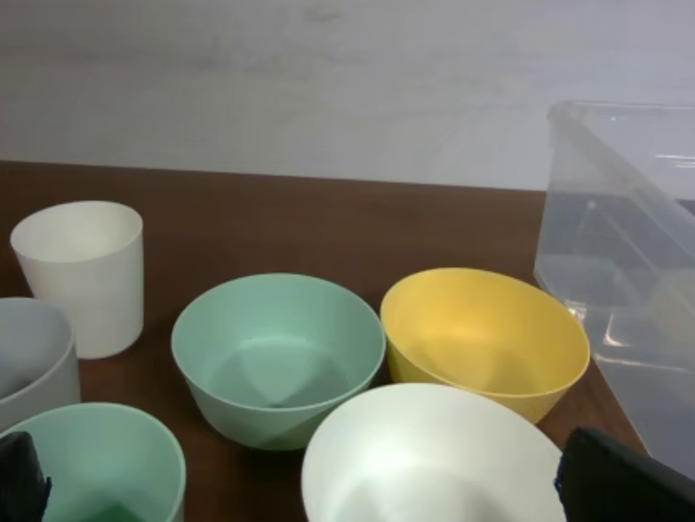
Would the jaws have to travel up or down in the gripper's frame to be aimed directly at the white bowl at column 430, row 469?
down

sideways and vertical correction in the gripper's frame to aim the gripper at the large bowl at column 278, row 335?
left by 2.0 cm, down by 13.3 cm

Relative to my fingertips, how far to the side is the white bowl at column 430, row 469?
right by 6.4 cm

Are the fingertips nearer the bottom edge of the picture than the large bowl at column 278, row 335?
yes

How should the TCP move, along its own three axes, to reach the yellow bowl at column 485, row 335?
right by 12.3 cm, down by 13.4 cm, forward by 24.4 cm

